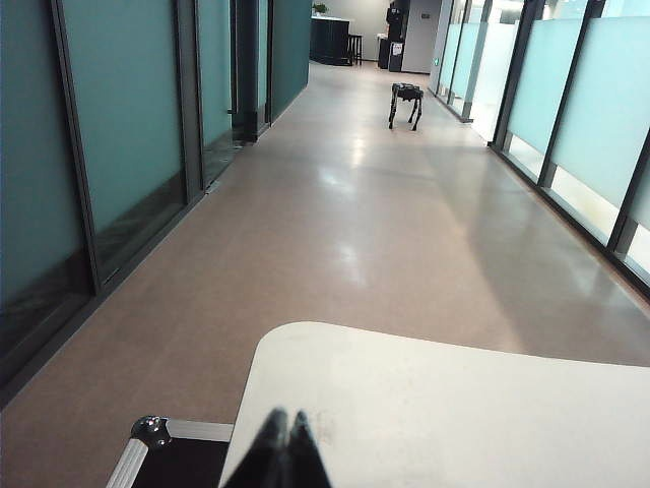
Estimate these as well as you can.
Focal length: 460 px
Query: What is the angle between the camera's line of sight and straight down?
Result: 65°
